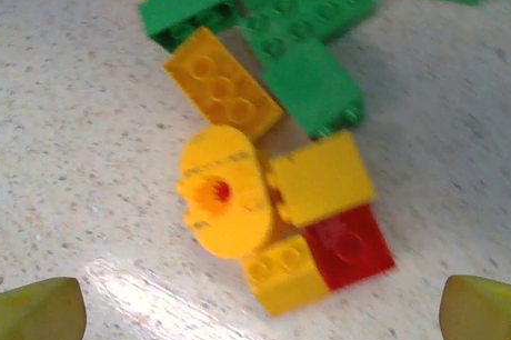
If the camera turned toward the studded green brick at 333,0 and badly overshot, from which edge of the view would the studded green brick at 333,0 leave, right or left?
1: right
2: left
Answer:
2
For a person standing where the camera is and facing the same way, which hand, left or right, is farther from the studded green brick at 333,0?
1: right
2: left
Answer:
2
